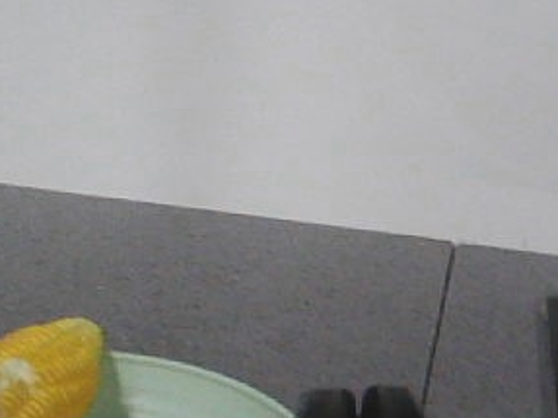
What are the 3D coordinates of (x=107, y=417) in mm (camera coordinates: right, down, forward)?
(-66, 82, 383)

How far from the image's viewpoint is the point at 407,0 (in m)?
0.642

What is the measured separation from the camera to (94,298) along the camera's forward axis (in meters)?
0.536

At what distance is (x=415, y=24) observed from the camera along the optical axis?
64.5 centimetres

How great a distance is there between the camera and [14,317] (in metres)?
0.504

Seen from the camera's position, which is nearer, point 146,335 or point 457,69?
point 146,335

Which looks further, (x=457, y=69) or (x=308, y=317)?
(x=457, y=69)

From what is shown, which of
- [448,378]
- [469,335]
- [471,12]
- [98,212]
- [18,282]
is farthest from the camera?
[98,212]

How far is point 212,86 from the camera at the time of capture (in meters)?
0.687

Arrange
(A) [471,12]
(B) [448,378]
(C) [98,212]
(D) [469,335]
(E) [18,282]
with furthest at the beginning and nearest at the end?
(C) [98,212]
(A) [471,12]
(E) [18,282]
(D) [469,335]
(B) [448,378]

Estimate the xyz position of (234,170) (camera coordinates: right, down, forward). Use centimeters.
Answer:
(-3.2, -2.8, 69.9)

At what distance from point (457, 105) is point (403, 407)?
21.97 inches

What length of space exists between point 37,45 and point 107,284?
23.3 centimetres

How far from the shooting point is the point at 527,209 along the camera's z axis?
2.162 feet

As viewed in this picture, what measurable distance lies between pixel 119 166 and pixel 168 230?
0.291 ft

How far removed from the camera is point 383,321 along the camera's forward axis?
0.527 meters

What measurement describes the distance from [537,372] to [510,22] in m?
0.258

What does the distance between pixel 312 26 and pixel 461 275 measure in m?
0.200

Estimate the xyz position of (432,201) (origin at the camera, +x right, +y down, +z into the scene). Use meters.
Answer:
(0.108, -0.005, 0.673)

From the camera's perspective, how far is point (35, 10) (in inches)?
27.62

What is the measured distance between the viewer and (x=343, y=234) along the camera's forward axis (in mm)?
670

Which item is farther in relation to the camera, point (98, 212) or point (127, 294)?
point (98, 212)

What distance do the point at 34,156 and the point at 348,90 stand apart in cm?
24.1
